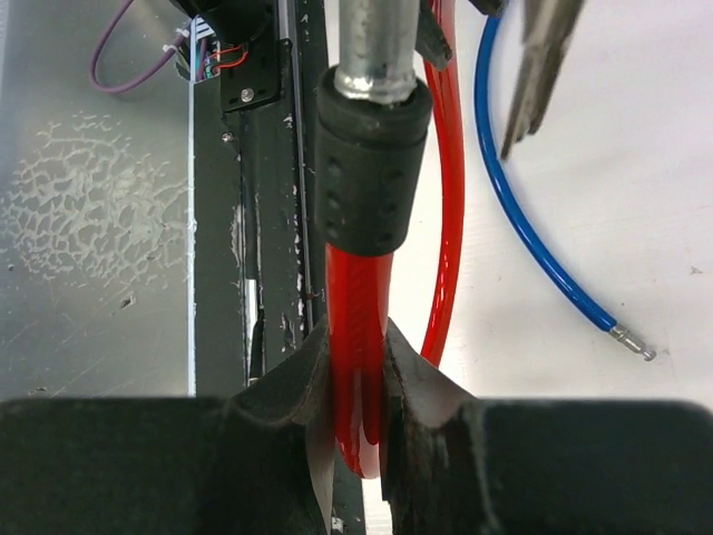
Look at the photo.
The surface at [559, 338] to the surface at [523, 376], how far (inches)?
Approximately 1.6 inches.
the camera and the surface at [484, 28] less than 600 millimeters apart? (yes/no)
Yes
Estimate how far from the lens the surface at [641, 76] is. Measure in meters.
It's roughly 0.343 meters from the lens.
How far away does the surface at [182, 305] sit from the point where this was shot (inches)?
That's 17.7 inches.
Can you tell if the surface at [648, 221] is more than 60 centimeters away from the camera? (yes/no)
No
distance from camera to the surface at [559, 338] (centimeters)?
I'd say 33.0 centimeters.
